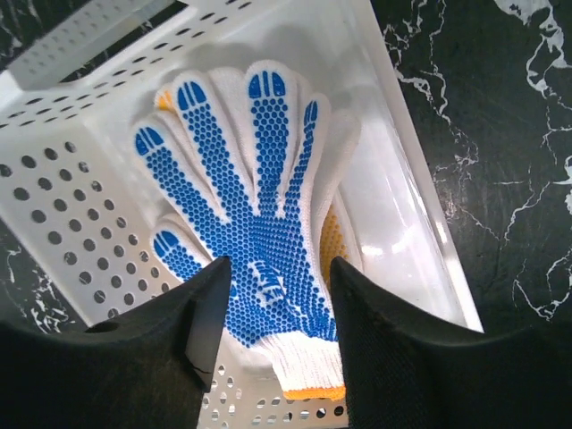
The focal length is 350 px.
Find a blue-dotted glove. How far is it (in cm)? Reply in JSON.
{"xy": [233, 163], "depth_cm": 20.3}
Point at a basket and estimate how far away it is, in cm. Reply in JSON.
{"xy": [82, 209], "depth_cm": 22.5}
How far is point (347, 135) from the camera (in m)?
0.186
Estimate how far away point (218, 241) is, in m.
0.233
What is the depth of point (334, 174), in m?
0.188
